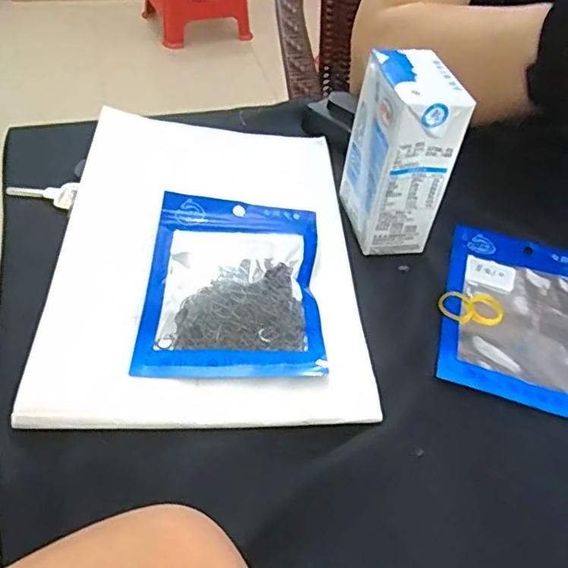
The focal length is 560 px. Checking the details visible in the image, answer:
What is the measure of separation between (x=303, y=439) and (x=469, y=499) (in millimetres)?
82

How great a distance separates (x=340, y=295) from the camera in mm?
331

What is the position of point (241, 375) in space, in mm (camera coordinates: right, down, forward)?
(-21, 46, 281)

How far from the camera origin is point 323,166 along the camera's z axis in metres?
0.420

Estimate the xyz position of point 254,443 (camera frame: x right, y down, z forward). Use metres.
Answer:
(-0.014, 0.074, 0.262)

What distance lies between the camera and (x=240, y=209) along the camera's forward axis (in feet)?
1.164

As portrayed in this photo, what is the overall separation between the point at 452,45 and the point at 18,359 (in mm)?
339

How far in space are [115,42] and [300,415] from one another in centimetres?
215.2

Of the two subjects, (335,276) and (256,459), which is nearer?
(256,459)

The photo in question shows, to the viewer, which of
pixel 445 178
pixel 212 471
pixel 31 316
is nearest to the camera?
pixel 212 471

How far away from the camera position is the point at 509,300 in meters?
0.341

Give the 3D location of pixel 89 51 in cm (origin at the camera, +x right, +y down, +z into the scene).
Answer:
(-71.8, -85.8, 207.4)

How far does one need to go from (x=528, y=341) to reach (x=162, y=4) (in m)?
2.151

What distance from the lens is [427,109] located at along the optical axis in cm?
28.9

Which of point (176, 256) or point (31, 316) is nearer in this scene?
point (31, 316)

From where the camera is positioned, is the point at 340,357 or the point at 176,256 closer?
the point at 340,357

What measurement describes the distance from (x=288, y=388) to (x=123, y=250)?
0.142 m

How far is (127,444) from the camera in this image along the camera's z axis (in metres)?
0.257

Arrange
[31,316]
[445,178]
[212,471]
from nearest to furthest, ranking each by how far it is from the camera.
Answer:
[212,471] → [31,316] → [445,178]

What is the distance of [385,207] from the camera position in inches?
13.09

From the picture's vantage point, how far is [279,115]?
0.457 metres

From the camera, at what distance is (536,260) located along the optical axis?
0.367m

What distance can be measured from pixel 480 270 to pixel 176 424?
0.210 metres
